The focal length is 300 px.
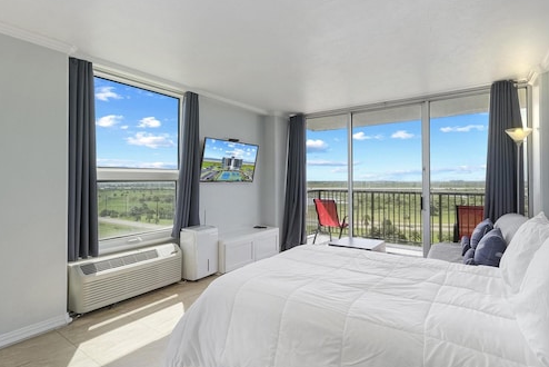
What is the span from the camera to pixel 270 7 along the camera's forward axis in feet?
6.61

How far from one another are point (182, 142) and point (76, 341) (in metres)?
2.32

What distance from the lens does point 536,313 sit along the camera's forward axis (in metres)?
1.05

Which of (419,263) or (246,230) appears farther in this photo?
(246,230)

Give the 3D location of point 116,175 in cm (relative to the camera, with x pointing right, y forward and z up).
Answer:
(-171, 341, 10)

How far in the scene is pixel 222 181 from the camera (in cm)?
458

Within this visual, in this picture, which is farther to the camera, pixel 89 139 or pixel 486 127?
pixel 486 127

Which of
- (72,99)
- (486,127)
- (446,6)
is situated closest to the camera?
(446,6)

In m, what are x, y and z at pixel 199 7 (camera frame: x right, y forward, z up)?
(-0.50, 2.06, 1.20)

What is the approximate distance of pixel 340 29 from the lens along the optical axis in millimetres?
2275

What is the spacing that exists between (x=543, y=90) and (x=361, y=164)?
2498mm

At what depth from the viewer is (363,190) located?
5156mm

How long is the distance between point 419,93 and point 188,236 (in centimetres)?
357

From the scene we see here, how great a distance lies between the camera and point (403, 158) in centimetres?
448

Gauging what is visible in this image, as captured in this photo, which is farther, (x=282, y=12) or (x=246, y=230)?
(x=246, y=230)

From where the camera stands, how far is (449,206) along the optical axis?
14.7 feet

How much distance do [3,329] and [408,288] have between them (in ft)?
9.73

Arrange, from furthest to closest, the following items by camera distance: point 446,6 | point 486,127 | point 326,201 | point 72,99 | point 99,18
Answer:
point 326,201 → point 486,127 → point 72,99 → point 99,18 → point 446,6

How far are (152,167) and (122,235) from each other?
0.84m

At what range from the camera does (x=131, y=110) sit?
3.57 metres

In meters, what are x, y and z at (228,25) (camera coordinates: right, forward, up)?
(-0.34, 2.28, 1.20)

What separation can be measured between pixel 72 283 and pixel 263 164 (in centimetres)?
323

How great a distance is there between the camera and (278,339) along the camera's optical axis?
56.9 inches
